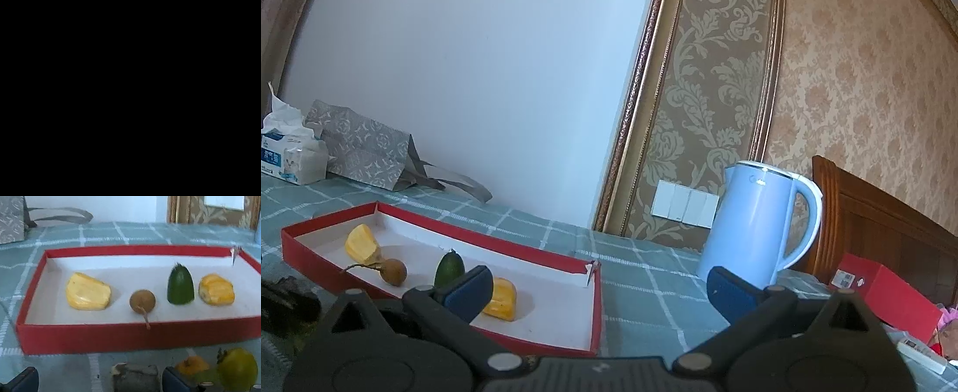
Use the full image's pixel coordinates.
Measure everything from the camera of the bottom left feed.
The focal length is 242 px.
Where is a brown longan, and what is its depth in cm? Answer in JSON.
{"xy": [142, 300], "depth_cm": 24.2}
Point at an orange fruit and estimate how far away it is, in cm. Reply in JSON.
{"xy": [191, 366], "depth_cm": 16.1}
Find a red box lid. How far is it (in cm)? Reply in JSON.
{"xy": [135, 339], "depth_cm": 20.1}
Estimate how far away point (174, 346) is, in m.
0.211
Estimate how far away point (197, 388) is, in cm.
10.0
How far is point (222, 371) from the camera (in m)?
0.160
